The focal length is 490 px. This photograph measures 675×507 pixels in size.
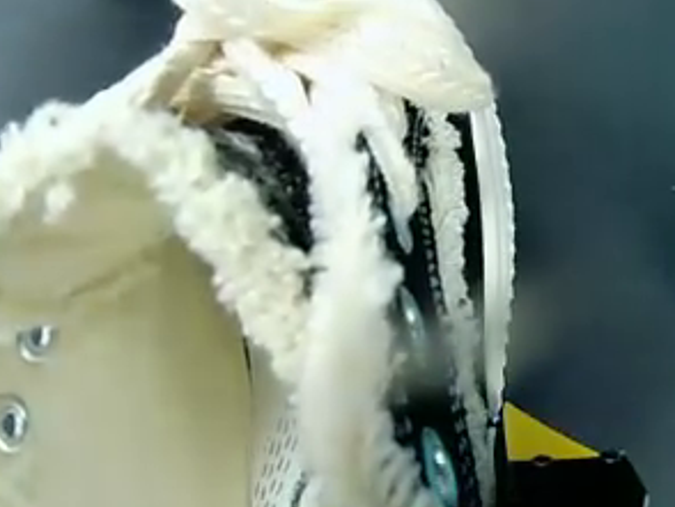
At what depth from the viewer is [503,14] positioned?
8.66 inches

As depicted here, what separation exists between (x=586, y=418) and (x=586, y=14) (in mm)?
220

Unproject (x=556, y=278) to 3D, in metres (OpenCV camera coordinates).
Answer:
(0.102, 0.012, 0.211)

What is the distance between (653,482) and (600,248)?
138 mm

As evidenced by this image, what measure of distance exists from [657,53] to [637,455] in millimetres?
232

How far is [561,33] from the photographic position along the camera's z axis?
21.9cm

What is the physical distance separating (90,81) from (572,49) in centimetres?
25.7

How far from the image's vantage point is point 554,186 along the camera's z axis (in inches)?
8.40

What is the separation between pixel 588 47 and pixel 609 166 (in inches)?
2.72

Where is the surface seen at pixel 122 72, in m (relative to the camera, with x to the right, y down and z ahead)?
(-0.117, -0.088, 0.221)

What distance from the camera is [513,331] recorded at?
21.0 centimetres

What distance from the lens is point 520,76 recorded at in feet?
0.714

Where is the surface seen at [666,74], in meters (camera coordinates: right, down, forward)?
(0.182, -0.106, 0.216)

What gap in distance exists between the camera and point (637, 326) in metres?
0.208

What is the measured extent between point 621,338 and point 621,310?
0.014 m

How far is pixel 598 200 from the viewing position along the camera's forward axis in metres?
0.213

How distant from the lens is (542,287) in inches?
8.30

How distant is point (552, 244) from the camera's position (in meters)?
0.212
